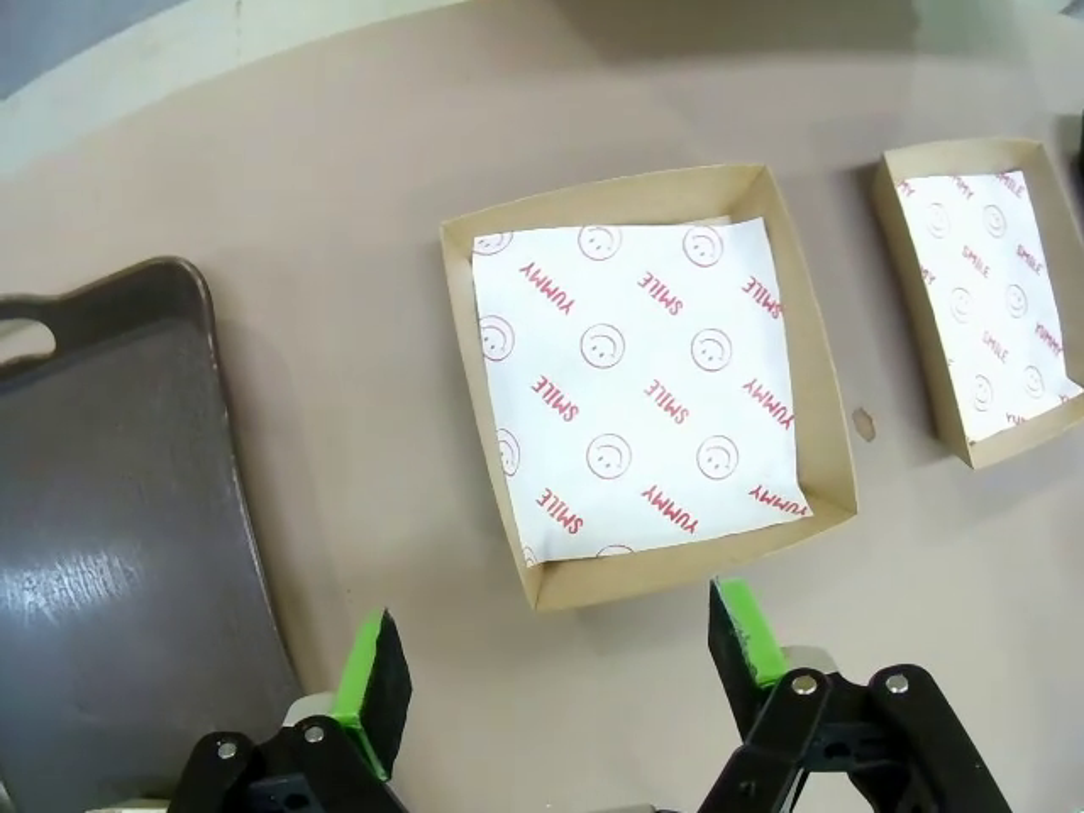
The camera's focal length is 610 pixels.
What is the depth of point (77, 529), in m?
0.23
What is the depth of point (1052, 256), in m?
0.25
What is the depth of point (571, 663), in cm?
23.7
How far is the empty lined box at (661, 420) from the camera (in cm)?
23.0
